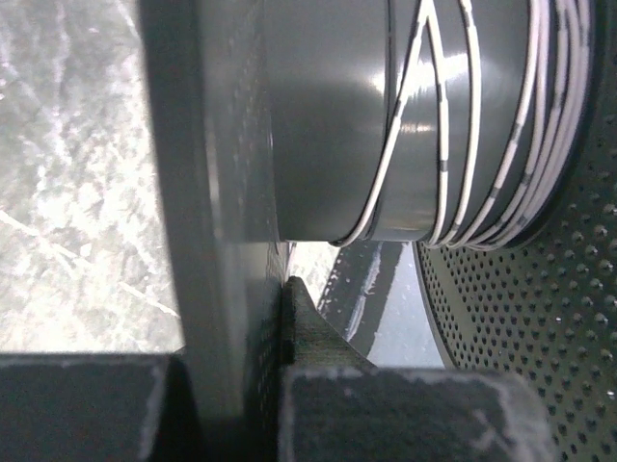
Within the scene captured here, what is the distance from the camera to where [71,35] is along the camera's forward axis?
1.052 feet

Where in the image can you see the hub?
[335,115]

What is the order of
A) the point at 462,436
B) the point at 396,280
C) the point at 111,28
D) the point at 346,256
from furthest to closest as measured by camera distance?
the point at 396,280
the point at 346,256
the point at 111,28
the point at 462,436

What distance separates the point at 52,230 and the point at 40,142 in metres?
0.065

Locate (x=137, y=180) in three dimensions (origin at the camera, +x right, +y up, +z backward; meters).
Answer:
(-0.146, 0.043, -0.351)

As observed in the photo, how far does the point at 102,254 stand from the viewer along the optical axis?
32.9 centimetres

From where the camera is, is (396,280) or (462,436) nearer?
(462,436)

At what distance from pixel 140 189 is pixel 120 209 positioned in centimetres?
2.5

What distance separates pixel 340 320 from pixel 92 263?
0.999 ft

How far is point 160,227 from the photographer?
36.4 cm

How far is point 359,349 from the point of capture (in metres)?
0.544

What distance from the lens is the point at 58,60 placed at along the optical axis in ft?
1.027

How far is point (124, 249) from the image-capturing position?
0.341 meters

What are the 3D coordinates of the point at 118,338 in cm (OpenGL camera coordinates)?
(-15.5, -8.7, -33.3)

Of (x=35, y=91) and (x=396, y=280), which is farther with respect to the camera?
(x=396, y=280)

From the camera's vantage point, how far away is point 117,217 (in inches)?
13.32

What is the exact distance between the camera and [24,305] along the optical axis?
0.947ft

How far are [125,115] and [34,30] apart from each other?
0.084 m
